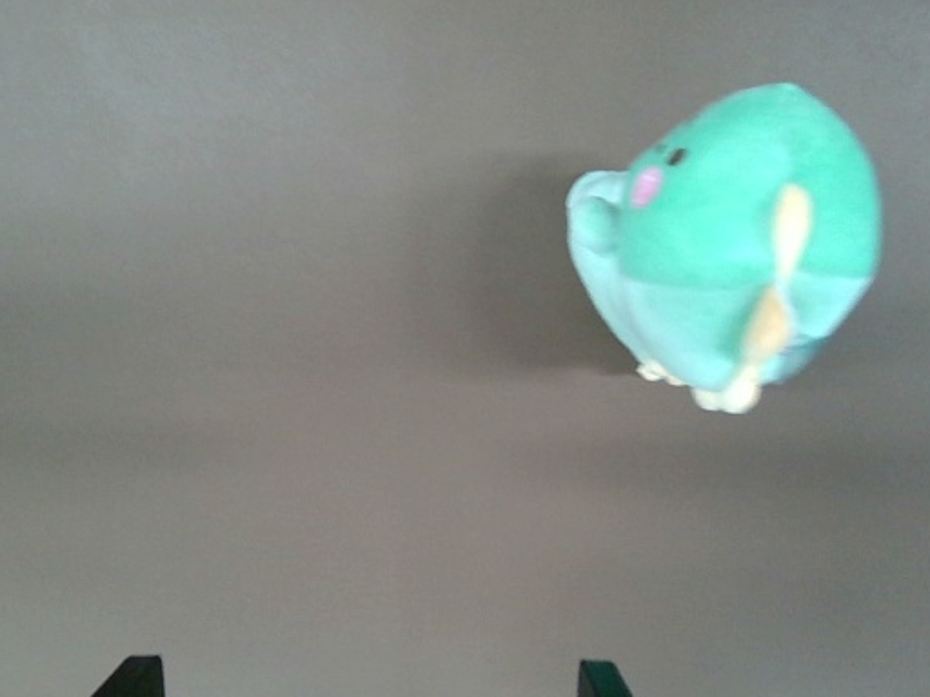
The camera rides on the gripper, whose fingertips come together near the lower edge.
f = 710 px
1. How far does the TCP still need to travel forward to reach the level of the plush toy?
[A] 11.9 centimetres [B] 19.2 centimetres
[A]
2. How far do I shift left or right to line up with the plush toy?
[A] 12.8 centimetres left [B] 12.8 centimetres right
[B]
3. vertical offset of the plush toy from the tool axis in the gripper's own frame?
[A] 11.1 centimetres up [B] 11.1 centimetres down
[A]
